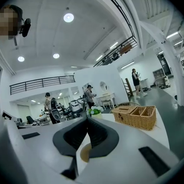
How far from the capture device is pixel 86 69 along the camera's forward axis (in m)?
3.746

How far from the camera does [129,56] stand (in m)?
2.825

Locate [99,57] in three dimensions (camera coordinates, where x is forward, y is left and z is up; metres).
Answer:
(5.889, -0.983, 4.204)

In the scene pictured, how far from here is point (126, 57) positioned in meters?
2.969

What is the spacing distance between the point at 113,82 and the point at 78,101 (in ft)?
9.631

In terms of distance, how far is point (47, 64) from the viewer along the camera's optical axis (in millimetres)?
3757

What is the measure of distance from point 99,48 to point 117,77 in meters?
4.556

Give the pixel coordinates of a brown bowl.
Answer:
[85, 153]

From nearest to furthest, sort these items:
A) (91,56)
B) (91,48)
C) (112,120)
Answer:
(112,120) → (91,48) → (91,56)

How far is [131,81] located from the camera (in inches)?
142.32

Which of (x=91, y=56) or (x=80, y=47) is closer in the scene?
(x=80, y=47)

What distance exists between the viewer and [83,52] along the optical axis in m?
4.958

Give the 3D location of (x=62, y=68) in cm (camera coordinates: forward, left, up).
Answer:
(484.5, 299.8, 247.2)

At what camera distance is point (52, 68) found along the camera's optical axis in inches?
163.87

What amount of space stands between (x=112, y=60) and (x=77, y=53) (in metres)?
3.481

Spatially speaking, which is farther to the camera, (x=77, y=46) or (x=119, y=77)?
(x=77, y=46)

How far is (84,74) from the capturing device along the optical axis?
155.38 inches

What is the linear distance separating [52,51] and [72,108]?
16.648 ft
